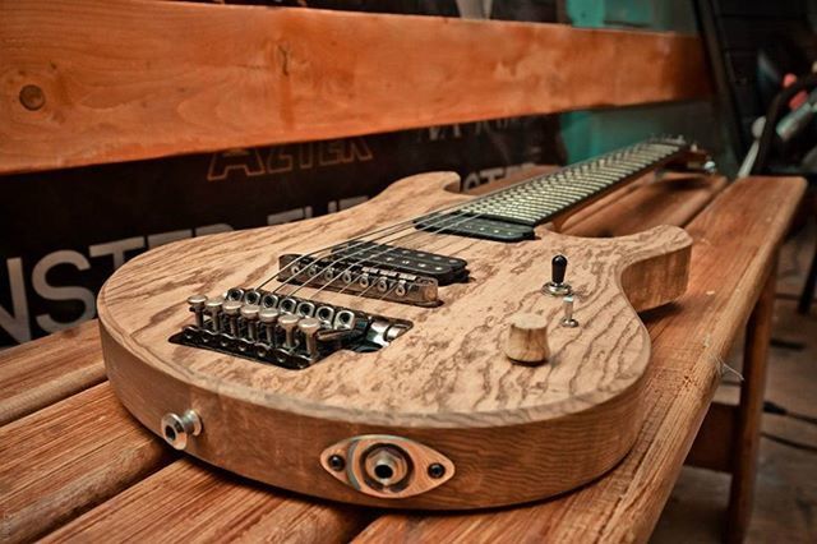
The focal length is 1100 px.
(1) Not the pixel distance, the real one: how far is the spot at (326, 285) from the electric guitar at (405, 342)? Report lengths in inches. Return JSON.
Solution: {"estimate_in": 4.1}
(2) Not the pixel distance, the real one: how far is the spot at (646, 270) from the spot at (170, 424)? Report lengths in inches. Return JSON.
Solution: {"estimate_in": 13.7}
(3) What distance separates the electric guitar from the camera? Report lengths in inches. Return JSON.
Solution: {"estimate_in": 22.7}
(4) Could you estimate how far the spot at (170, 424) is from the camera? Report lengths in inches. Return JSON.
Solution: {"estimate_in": 21.6}
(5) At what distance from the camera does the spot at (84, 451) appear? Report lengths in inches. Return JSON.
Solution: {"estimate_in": 23.0}
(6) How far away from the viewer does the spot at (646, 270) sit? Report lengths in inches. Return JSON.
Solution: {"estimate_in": 29.1}
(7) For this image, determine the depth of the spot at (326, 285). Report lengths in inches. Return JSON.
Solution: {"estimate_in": 26.2}
